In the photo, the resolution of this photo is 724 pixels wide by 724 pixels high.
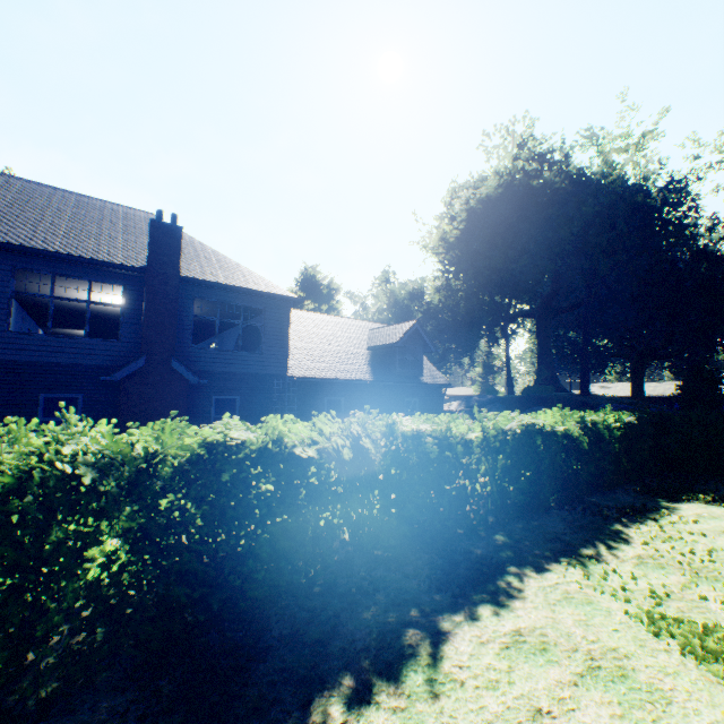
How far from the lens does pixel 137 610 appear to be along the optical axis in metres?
4.09

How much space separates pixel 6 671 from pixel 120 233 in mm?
14636

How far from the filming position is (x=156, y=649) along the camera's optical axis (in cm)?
408

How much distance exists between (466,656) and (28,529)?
4.65 metres

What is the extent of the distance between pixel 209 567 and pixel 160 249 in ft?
38.3

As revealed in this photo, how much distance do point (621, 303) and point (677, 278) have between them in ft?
18.1

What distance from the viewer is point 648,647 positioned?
4086mm

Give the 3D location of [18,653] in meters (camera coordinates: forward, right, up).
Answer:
(3.68, -3.49, -2.96)

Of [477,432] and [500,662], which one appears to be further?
[477,432]

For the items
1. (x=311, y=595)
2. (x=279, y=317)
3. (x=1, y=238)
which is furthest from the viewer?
(x=279, y=317)

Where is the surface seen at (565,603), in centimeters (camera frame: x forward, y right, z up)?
(491, 276, -328)

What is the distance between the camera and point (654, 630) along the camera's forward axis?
4230mm

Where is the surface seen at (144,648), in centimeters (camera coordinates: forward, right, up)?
(408, -246, -323)

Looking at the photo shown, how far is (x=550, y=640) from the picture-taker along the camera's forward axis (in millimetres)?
4145

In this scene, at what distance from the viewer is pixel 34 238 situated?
11430 millimetres

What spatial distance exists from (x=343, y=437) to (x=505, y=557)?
3.64 m

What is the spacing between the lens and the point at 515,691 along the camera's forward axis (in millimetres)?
3537

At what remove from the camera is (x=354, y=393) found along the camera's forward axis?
705 inches

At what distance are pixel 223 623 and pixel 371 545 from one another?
250cm

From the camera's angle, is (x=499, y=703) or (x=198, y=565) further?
(x=198, y=565)

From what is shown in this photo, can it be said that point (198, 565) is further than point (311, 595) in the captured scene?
No

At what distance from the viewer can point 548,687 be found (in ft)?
11.7

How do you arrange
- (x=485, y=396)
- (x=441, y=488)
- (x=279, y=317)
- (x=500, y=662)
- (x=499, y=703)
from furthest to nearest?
(x=485, y=396) → (x=279, y=317) → (x=441, y=488) → (x=500, y=662) → (x=499, y=703)
